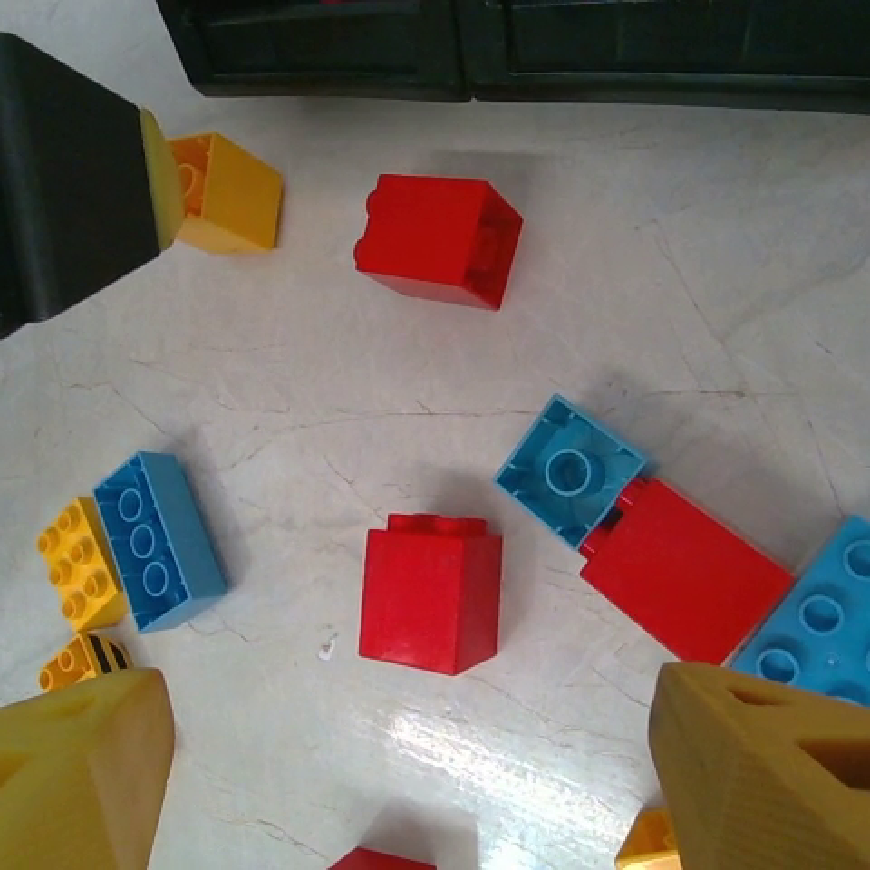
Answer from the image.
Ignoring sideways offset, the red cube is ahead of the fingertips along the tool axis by 9.5 cm.
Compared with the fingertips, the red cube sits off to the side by 0.8 cm right.
